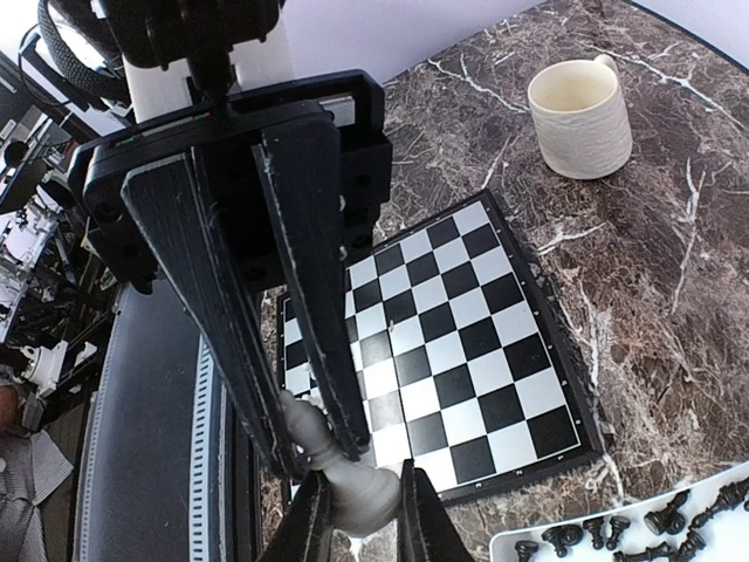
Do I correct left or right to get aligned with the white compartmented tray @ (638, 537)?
Right, I think.
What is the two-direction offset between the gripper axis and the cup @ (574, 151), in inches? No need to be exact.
It's 8in to the right and 2in up in the gripper's frame.
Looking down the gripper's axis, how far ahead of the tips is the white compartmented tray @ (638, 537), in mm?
Close to 34mm.
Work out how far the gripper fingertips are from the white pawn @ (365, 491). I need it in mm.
8mm, roughly.
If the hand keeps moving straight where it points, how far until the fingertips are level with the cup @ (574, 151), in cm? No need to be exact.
Around 29cm to go.
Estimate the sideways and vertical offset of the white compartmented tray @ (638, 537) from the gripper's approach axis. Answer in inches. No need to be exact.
Move 7in to the right and 6in down.
